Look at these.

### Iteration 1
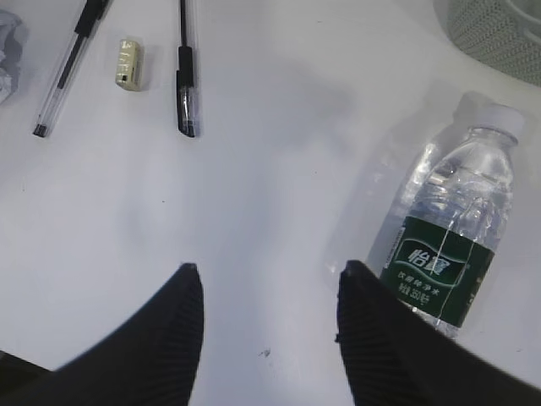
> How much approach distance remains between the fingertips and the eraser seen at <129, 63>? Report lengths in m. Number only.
0.211
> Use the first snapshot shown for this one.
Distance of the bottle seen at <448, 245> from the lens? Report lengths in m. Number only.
0.262

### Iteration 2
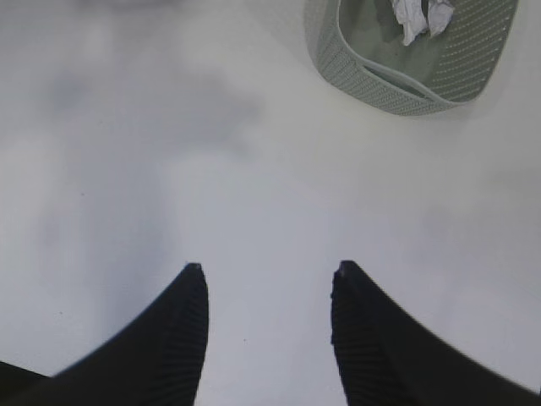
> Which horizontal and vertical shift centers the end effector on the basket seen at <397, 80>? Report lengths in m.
right by 0.114 / up by 0.009
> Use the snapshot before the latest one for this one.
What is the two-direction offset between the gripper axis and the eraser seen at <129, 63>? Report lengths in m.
left by 0.095 / up by 0.030
